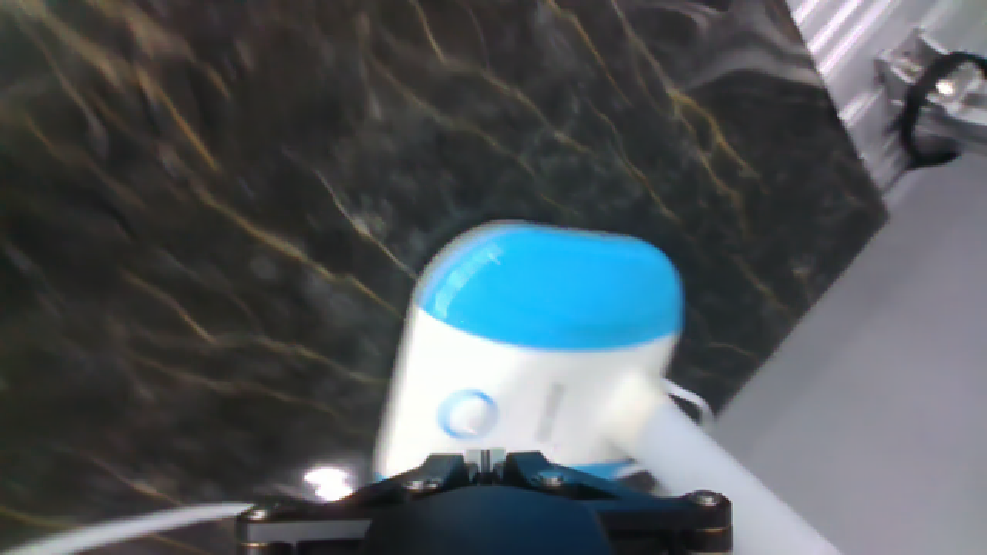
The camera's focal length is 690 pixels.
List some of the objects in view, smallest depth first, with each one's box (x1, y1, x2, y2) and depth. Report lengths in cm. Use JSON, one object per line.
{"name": "blue and white device", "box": [376, 222, 683, 478], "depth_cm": 32.5}
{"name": "white tube", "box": [632, 402, 839, 555], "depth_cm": 32.7}

